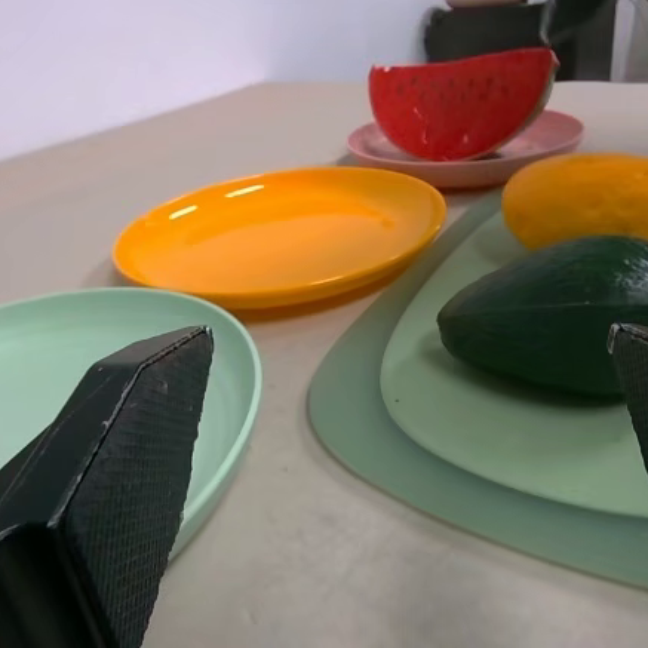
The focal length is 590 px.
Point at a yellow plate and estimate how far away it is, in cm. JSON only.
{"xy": [280, 239], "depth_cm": 36.6}
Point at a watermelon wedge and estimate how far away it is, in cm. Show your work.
Location: (455, 110)
Edge pixels: (375, 119), (547, 97)
Apparent size = √((547 - 375)² + (119 - 97)²) = 173 px
True size ≈ 13.9 cm
Depth = focal length · true size / apparent size = 590 · 13.9 / 173 = 47.4 cm
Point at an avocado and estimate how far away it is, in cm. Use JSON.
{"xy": [531, 322], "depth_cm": 19.4}
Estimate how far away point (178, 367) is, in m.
0.088
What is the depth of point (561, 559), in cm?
15.1
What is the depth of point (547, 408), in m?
0.199
